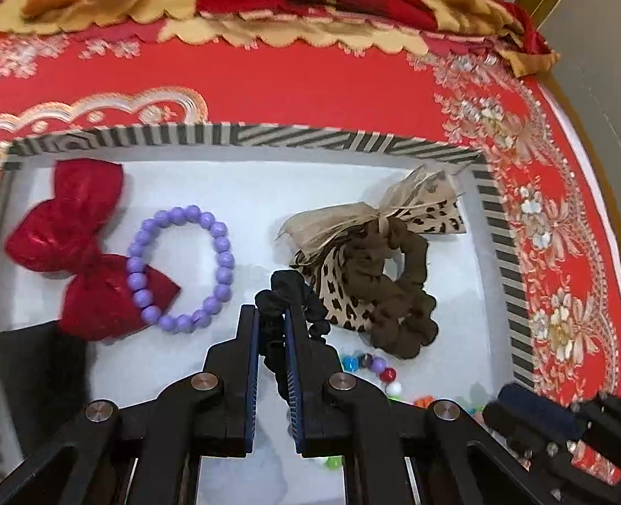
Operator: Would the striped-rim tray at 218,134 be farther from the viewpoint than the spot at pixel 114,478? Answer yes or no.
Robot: yes
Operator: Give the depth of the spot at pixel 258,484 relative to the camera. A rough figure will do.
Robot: About 16cm.
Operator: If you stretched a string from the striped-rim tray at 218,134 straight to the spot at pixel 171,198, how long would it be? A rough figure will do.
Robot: Just about 5cm.
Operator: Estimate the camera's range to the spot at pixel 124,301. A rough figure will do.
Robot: Roughly 15cm.
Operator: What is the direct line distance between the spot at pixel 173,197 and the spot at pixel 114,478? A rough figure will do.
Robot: It's about 17cm.
